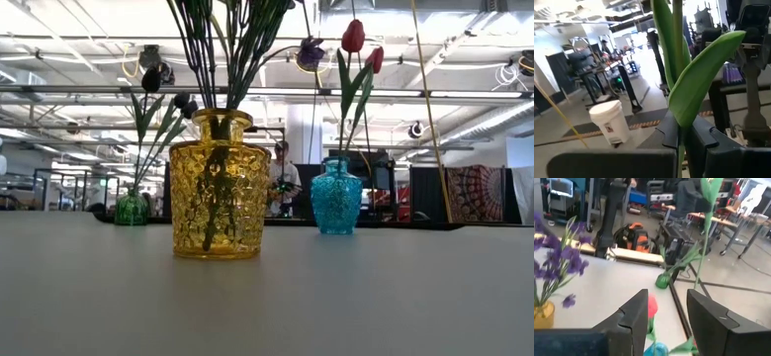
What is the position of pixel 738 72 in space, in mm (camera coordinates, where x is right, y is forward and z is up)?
(633, 1124, 118)

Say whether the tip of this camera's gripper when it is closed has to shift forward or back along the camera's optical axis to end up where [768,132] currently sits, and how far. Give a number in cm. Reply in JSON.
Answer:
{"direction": "forward", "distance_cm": 38.4}

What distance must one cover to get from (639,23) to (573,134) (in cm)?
364.4

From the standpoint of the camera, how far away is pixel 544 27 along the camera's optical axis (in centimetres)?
480.1

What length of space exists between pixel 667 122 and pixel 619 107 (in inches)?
91.40

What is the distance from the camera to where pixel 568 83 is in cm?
527.8

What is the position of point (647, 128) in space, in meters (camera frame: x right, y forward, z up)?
(-0.071, 2.597, -0.643)

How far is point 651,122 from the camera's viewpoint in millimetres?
2736

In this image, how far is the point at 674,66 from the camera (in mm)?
91

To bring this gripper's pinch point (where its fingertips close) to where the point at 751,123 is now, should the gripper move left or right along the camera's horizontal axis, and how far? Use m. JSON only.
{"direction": "right", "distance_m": 0.318}

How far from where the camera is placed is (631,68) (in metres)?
5.287

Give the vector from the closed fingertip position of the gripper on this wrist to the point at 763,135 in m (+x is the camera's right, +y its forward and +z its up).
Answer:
(0.354, 0.393, -0.136)

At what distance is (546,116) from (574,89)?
1.084 meters

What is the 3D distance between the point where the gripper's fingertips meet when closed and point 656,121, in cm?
266.4

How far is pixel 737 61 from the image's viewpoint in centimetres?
28.3

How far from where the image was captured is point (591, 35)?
504.8cm

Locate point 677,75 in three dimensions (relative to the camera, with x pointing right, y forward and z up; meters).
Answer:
(0.015, 0.092, 0.008)

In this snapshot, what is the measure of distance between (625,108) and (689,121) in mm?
3573

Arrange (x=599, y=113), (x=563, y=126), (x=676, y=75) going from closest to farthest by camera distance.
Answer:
(x=676, y=75)
(x=599, y=113)
(x=563, y=126)

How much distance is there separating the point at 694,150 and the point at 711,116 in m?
2.449

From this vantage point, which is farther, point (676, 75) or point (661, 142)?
point (676, 75)

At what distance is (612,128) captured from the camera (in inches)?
92.83

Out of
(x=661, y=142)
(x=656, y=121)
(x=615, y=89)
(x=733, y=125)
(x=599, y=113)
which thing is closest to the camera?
(x=661, y=142)

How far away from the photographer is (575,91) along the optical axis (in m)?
5.412

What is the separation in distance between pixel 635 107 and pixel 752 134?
299.7 cm

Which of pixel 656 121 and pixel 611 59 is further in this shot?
pixel 611 59
